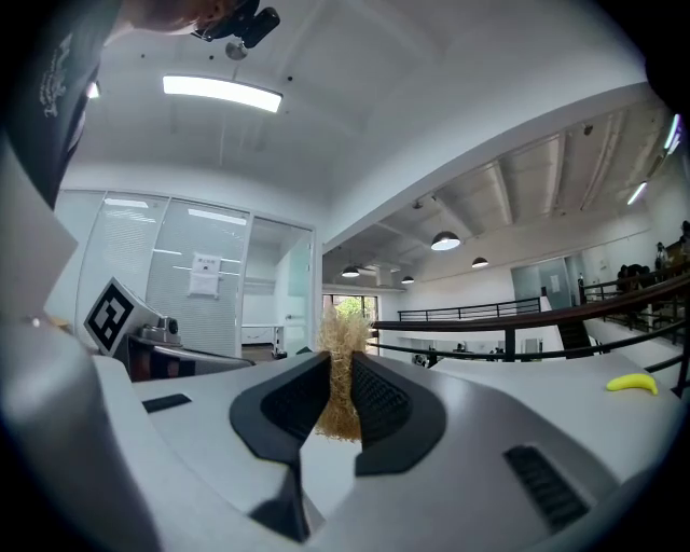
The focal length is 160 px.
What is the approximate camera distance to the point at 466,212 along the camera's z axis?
4.14 m

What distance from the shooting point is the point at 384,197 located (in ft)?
5.49

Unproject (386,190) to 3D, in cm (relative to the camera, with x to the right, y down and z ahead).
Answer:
(46.5, -91.8, 166.2)

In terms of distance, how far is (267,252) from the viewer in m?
2.30

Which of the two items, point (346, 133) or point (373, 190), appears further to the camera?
point (346, 133)

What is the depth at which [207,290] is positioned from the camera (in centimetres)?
160.2

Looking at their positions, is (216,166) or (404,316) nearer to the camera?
(216,166)

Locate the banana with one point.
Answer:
(631,383)

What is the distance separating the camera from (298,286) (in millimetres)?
2688

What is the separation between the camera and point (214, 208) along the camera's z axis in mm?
1760

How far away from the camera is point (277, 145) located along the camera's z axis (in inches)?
88.53

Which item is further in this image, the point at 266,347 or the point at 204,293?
the point at 266,347

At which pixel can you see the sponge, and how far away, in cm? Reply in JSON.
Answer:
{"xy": [345, 335], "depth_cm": 10.6}

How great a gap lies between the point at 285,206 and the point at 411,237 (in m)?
4.35

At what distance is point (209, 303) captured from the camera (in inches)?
62.84

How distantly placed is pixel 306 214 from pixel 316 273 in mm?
1025

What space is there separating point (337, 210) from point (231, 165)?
6.213 feet

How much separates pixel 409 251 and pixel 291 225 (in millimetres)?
5621

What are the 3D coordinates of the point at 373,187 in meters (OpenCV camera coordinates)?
(0.358, -1.061, 1.856)
